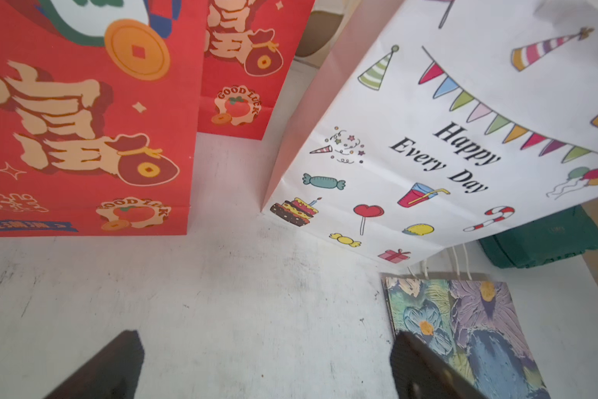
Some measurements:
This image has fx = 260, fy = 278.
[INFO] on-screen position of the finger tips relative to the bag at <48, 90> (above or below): below
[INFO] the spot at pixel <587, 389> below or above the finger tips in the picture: below
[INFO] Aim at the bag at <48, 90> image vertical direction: up
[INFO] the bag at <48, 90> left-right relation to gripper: left
